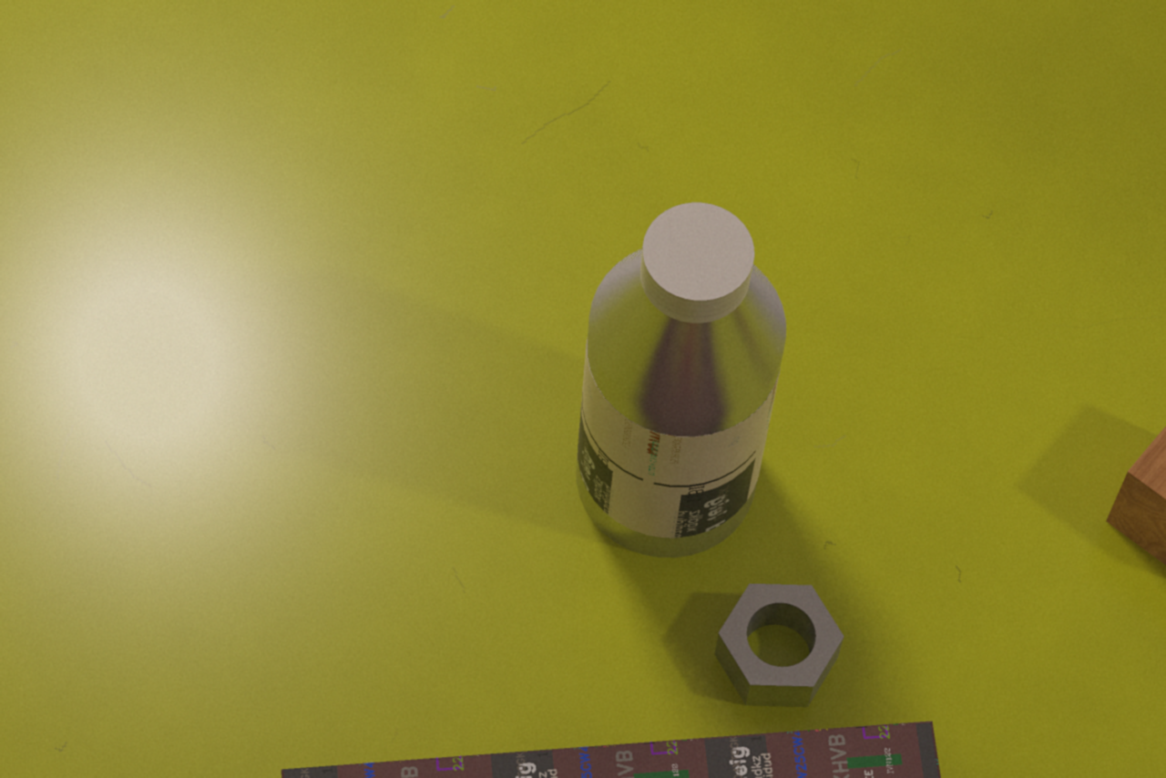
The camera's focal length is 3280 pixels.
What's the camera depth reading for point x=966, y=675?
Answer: 38.6 inches
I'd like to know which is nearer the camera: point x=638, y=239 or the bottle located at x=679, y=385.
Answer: the bottle located at x=679, y=385
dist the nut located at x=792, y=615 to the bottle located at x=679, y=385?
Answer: 4.2 inches
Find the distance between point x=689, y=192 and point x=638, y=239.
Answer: 0.9 inches
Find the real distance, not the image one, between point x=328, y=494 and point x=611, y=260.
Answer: 4.7 inches
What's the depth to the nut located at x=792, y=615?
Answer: 38.4 inches
